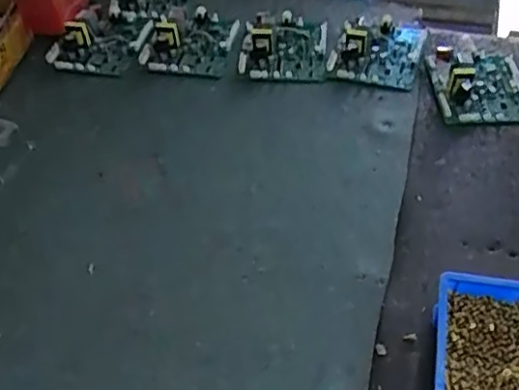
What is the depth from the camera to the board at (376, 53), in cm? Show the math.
Edge pixels: (330, 52), (418, 67)
Real size across the view ≈ 13.0 cm
Size in the image = √((418 - 330)² + (67 - 52)²) = 89 px
Focal length ≈ 610 px
Depth = focal length × real size / size in the image = 610 × 13.0 / 89 = 89.1 cm
